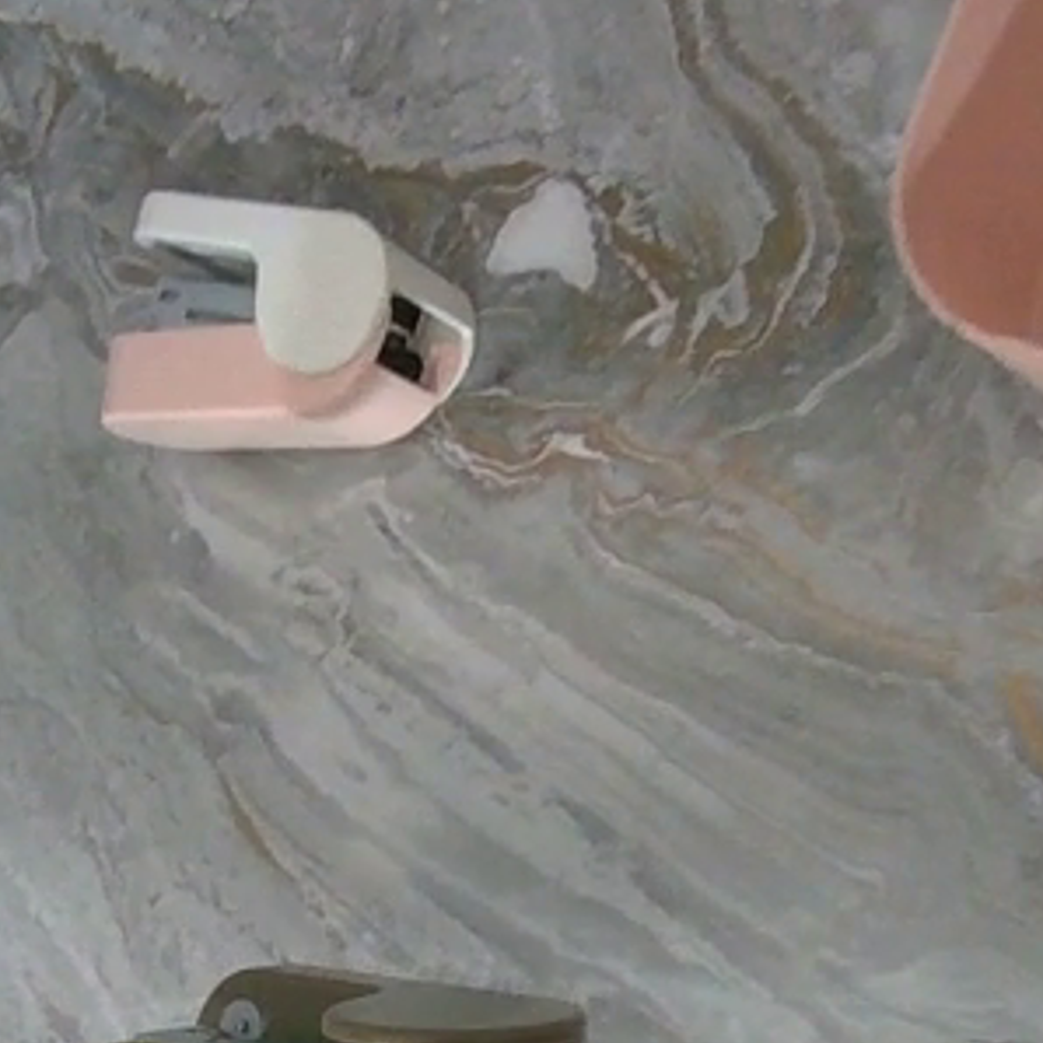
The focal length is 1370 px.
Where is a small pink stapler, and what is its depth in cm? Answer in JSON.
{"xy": [313, 337], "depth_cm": 21.3}
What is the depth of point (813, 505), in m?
0.20
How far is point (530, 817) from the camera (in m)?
0.21
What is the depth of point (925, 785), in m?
0.18
